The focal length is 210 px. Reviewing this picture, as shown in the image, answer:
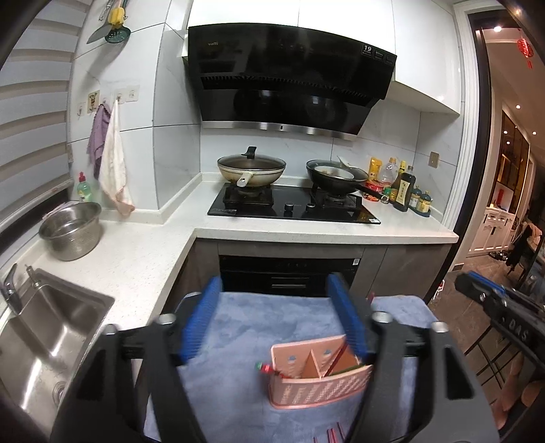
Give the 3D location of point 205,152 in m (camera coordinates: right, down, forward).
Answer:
(-0.399, -0.407, 1.162)

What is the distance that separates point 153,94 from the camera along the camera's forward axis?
50.7cm

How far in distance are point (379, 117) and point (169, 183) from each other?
1.258 m

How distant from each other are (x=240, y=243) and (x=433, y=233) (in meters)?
0.934

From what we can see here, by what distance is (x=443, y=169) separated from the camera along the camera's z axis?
925 millimetres

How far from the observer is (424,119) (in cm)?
104.0

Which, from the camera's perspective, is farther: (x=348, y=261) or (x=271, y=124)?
(x=271, y=124)

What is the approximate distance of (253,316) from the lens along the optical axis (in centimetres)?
46.2

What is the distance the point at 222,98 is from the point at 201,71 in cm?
21.6

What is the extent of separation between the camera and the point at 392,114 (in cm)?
108.5

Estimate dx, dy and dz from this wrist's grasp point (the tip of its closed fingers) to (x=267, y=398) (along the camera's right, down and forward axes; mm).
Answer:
(-9, 281, 143)

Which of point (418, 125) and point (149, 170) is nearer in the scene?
point (149, 170)

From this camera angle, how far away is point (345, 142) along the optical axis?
1.168m

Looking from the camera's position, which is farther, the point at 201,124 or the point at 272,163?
the point at 201,124

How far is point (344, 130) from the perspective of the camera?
105.7cm

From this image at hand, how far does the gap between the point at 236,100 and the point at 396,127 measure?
1.032 m

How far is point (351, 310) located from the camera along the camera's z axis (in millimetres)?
81

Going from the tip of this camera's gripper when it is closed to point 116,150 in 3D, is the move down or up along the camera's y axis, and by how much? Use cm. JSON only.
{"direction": "up", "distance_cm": 27.4}

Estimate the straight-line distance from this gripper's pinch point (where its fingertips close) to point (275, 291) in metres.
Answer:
0.807

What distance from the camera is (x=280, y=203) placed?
96.6cm

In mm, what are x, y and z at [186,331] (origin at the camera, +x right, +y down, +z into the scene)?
(-34, 43, 69)

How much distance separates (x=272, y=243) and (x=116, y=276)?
21.30 inches

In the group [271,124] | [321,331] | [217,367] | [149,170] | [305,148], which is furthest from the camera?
[305,148]

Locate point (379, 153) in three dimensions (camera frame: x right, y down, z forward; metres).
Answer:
(0.700, -0.444, 1.202)

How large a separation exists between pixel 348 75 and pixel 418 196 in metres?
0.827

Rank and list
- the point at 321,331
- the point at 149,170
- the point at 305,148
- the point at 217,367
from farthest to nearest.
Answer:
the point at 305,148
the point at 149,170
the point at 321,331
the point at 217,367

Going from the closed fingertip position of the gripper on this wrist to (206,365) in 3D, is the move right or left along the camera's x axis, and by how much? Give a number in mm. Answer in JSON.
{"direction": "left", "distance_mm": 130}
